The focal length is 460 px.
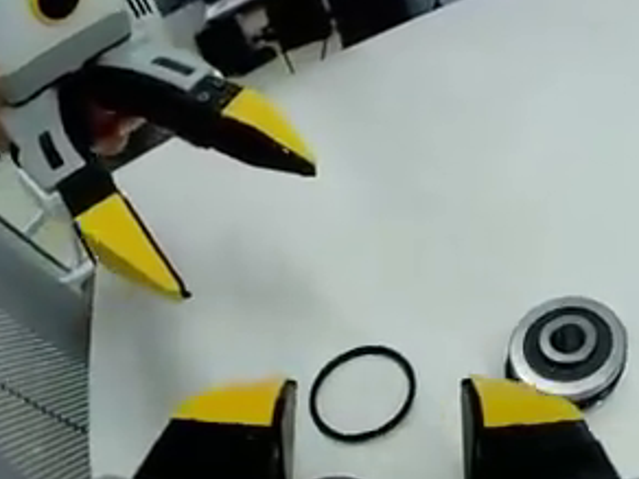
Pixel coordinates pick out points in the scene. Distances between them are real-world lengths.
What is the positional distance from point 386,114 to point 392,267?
18.2 cm

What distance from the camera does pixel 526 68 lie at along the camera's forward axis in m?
0.344

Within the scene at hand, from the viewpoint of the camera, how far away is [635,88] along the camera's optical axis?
26.1 cm

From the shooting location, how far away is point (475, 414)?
90 mm

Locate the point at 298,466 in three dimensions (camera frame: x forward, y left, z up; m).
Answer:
(0.166, 0.010, -0.089)

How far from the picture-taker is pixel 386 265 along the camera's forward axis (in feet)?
0.769

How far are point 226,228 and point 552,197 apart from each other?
8.42 inches

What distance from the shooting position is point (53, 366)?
0.836ft

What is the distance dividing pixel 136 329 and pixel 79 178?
0.130m

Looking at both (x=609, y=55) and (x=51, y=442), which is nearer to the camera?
(x=51, y=442)

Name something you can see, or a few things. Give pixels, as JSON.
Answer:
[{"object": "loose black rubber ring", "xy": [362, 394]}]

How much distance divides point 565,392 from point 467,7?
55.9cm

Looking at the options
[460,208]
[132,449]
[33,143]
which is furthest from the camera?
[460,208]

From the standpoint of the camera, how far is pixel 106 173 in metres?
0.171

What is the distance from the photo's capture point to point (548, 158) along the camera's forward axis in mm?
247

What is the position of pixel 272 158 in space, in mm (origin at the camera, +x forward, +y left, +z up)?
(194, 20, 34)

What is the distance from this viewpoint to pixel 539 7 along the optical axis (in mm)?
452

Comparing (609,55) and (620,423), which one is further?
(609,55)
